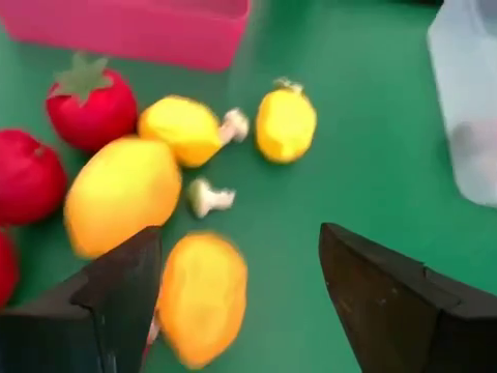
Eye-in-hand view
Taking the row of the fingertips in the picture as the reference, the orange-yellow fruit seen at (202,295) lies below it.
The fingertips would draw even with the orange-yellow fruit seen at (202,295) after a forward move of 0.070 meters.
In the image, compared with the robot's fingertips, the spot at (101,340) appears lower.
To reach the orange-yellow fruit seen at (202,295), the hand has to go left.
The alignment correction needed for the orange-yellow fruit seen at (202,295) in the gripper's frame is 0.011 meters to the left and 0.075 meters down.
